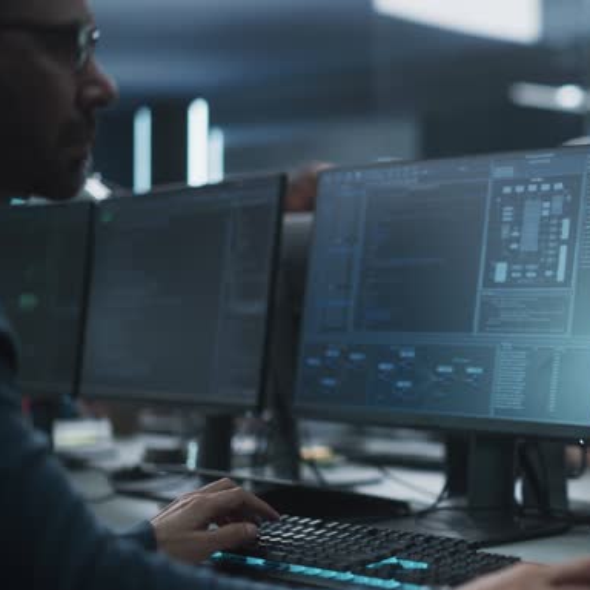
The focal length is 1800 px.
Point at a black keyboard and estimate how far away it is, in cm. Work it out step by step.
Pixel: (358, 555)
Endpoints: (214, 555), (515, 561)
Size in the image = sqrt((515 - 214)^2 + (561 - 555)^2) = 301 px
True size: about 30.0 cm
Distance from the camera = focal length * true size / size in the image = 1800 * 30.0 / 301 = 179.4 cm
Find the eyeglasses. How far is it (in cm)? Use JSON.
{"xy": [54, 36], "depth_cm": 148.4}
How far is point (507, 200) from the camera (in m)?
2.202
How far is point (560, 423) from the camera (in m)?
2.100
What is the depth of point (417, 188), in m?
2.319
